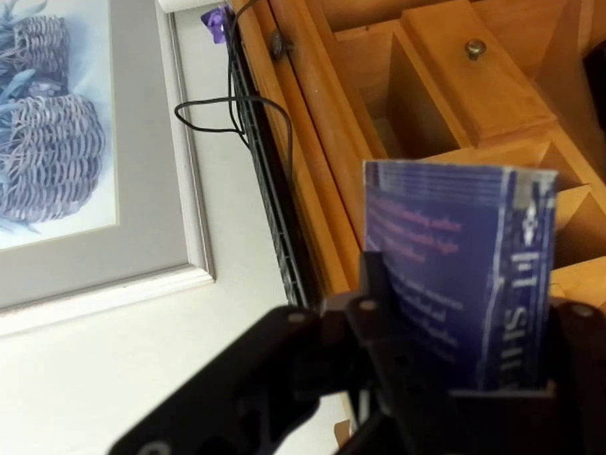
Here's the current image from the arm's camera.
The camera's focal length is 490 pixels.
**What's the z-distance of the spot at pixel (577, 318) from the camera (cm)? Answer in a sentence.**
The spot at pixel (577, 318) sits about 11.3 cm away.

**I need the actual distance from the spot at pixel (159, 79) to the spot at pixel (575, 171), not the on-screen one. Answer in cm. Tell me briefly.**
roughly 71.5 cm

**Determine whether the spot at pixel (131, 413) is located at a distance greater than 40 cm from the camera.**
yes

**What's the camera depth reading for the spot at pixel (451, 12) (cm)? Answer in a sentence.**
It's about 55.0 cm away.

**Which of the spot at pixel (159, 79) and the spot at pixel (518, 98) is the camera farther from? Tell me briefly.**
Farther: the spot at pixel (159, 79)

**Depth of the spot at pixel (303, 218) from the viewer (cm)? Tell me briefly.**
Close to 39.8 cm.

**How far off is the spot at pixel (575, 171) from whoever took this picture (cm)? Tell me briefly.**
Estimated at 43.7 cm.

